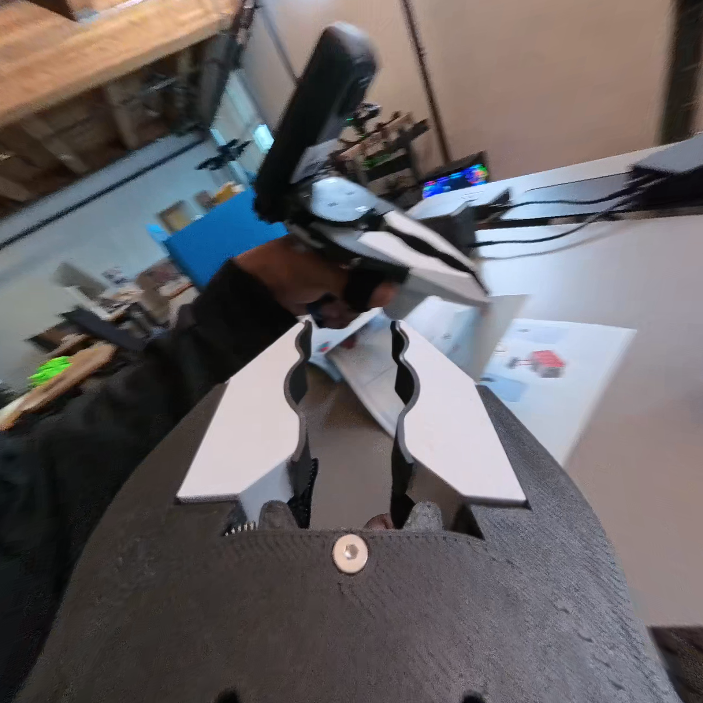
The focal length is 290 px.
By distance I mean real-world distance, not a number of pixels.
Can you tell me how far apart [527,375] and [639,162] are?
0.933 feet

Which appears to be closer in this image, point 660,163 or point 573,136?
point 660,163

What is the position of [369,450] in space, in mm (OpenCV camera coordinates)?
(14, 74, 221)

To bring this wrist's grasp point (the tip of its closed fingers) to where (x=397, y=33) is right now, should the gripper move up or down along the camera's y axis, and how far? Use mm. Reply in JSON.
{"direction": "up", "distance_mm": 2659}

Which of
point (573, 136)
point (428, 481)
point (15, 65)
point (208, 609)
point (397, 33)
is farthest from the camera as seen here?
point (15, 65)

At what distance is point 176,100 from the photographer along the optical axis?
4988 mm

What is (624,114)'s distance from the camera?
6.018 ft

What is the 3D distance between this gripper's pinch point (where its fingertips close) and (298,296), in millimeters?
109

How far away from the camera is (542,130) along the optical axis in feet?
7.215

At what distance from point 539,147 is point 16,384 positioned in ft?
25.301

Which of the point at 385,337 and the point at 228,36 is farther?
the point at 228,36

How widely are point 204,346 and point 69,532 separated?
15.4 centimetres

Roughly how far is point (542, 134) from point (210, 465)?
307.5 cm

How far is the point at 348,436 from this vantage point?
0.240m

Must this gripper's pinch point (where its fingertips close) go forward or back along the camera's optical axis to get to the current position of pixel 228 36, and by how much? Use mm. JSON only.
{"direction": "forward", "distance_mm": 3909}

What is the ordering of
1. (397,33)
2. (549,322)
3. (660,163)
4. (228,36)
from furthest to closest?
(228,36) → (397,33) → (660,163) → (549,322)

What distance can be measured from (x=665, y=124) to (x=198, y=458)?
173.0 cm

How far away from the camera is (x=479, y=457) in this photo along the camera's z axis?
7.2 centimetres

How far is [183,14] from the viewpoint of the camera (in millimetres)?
3404

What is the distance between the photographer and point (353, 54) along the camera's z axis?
0.491 ft

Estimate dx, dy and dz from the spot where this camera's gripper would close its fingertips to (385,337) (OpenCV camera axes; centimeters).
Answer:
(3.6, 0.0, 15.0)

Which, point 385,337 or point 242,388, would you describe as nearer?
point 242,388

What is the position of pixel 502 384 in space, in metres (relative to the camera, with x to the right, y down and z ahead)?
(0.107, 0.023, 0.208)

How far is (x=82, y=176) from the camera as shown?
4.989 meters

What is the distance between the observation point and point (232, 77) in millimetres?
4606

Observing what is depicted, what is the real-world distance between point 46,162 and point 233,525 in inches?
285.72

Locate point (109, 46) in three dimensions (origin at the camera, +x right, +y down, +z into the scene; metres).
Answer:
(-2.627, -3.310, 3.199)
